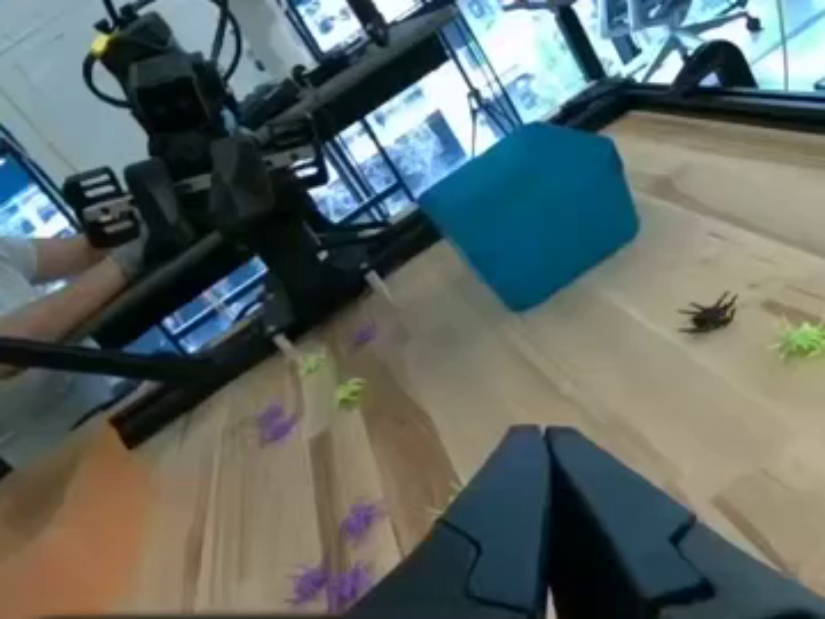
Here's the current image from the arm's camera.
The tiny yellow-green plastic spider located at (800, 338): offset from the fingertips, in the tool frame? The gripper should go 13.6 centimeters right, 6.9 centimeters down and 22.6 centimeters forward.
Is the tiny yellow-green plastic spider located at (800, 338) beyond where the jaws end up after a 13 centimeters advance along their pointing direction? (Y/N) Y
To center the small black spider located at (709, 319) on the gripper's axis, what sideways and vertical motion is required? Aligning the claw with the small black spider located at (709, 319) in the tool frame takes 10.8 centimeters right and 7.8 centimeters down.
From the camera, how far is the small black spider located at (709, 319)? About 39.4 centimeters from the camera.
